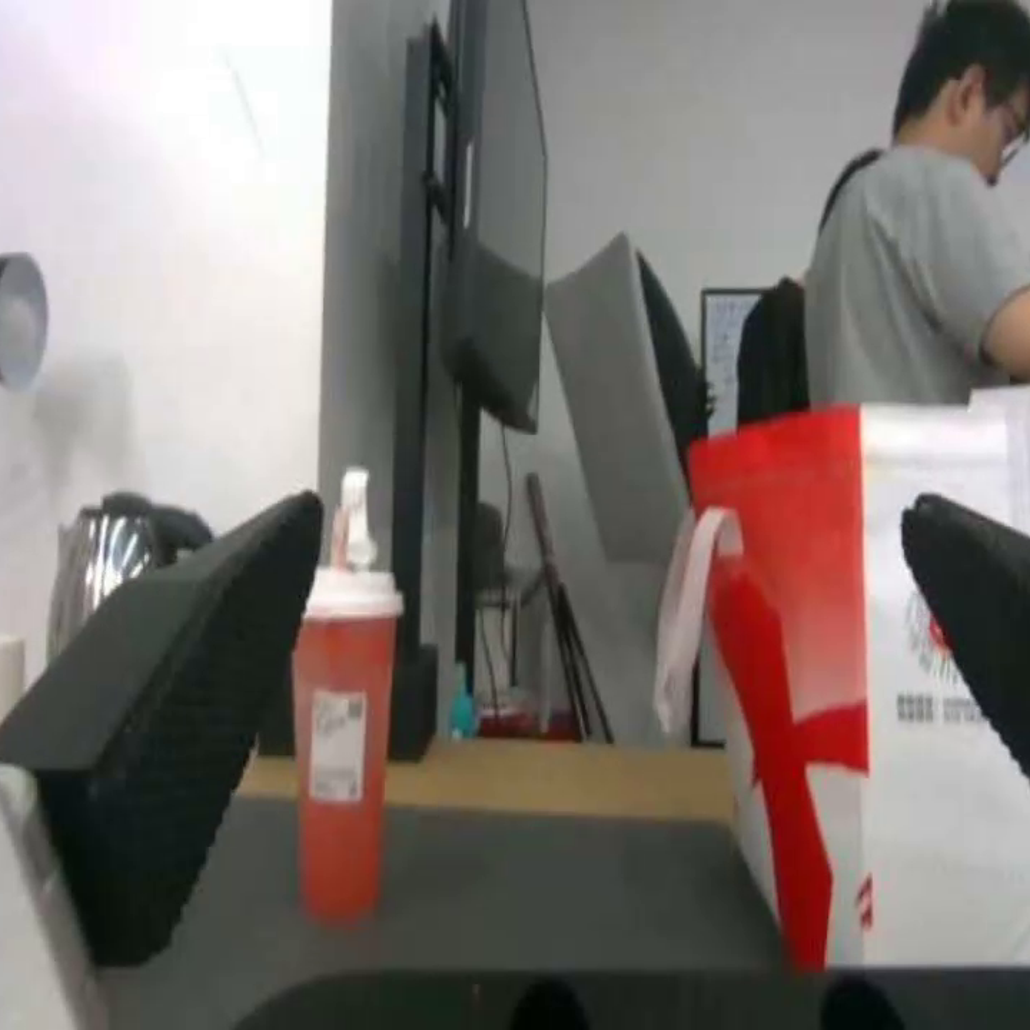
The direct distance between the cup at x=345, y=648 and the bag at x=897, y=839 works out to 362 mm.
In reality, the cup at x=345, y=648 is 64 mm wide.
Seen from the camera, of the bag at x=897, y=839 and the cup at x=345, y=648 the further one is the cup.
